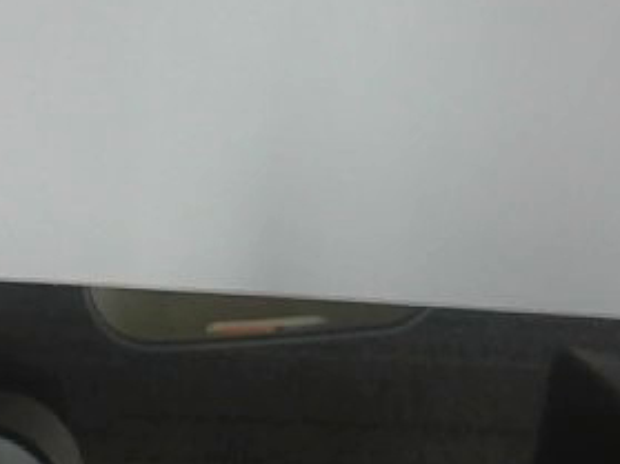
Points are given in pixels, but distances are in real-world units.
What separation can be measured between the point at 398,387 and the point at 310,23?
0.782 metres

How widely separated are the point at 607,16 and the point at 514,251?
67mm

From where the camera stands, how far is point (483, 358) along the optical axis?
1049mm

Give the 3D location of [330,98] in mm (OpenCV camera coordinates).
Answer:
(5, -35, 292)

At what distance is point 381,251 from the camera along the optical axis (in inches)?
11.61

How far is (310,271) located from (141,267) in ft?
0.145

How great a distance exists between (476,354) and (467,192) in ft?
2.523

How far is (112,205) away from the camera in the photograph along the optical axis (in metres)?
0.288

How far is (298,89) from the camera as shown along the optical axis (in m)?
0.291

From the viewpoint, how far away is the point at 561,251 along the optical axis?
11.80 inches

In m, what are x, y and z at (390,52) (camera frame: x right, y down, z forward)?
(0.021, -0.047, 0.293)

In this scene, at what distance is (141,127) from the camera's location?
0.288 meters

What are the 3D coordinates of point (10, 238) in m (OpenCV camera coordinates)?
(-0.078, 0.002, 0.285)

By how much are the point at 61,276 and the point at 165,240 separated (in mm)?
29

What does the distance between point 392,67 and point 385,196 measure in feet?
0.112

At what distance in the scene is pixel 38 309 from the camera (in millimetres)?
990

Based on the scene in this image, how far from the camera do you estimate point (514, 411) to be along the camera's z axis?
105.8cm

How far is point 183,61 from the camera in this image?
0.288 metres
